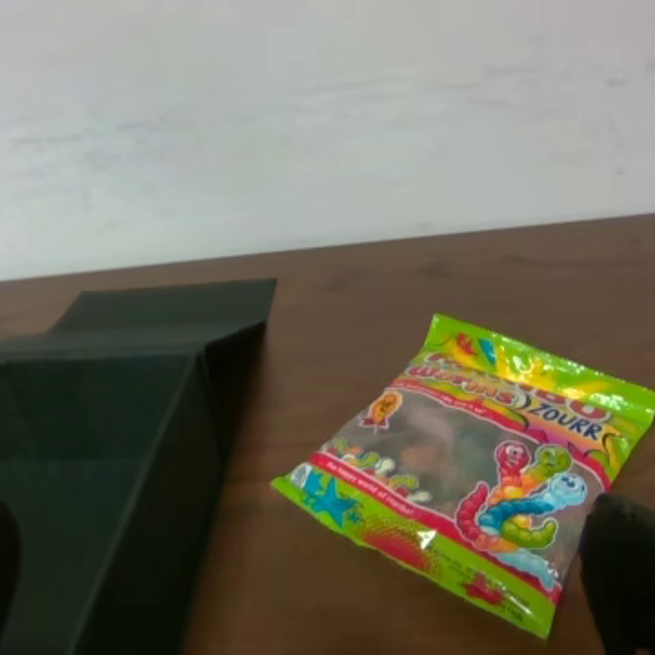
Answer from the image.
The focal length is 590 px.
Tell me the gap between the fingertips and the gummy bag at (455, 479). 21.3 centimetres
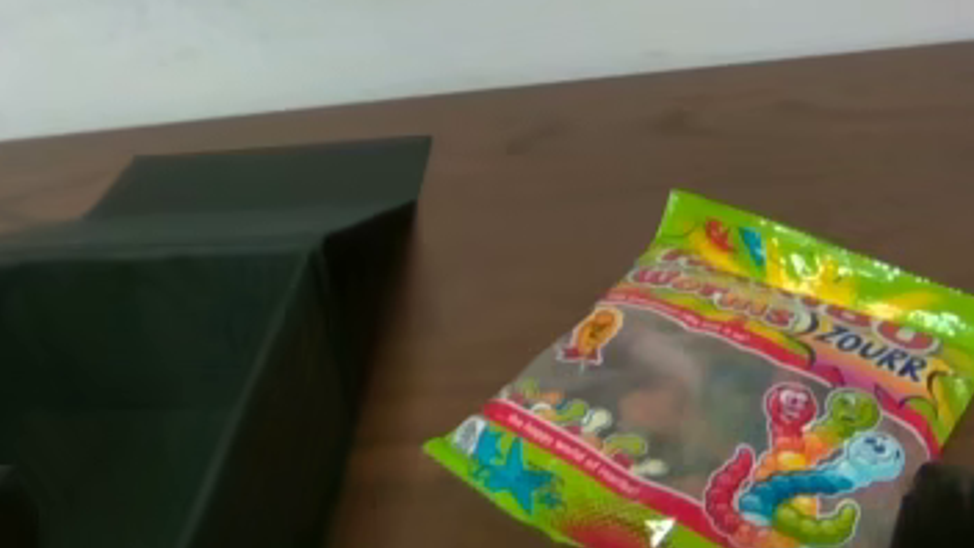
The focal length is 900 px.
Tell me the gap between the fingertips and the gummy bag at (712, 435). 21.5 centimetres
